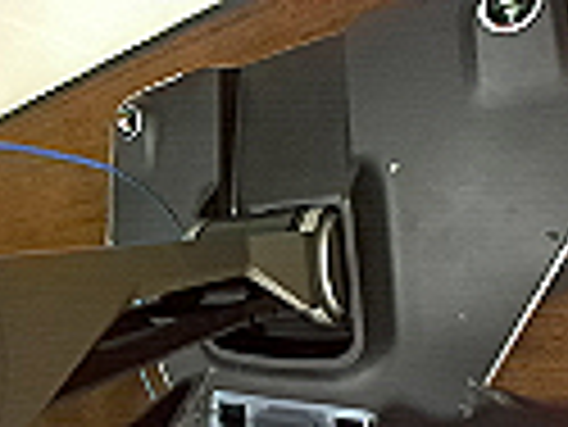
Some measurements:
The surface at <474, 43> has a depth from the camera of 0.422 m.
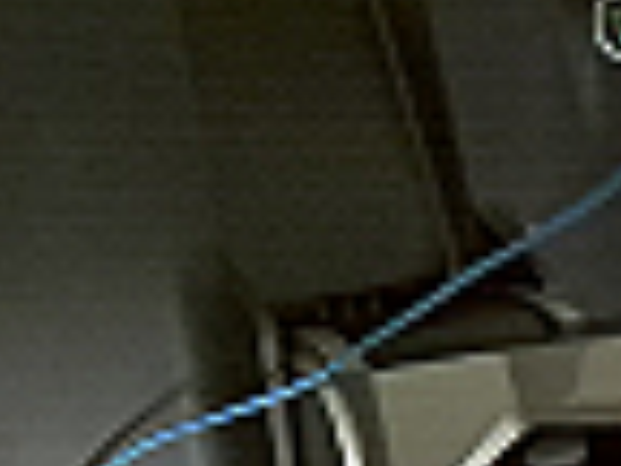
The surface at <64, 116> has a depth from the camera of 0.435 m.
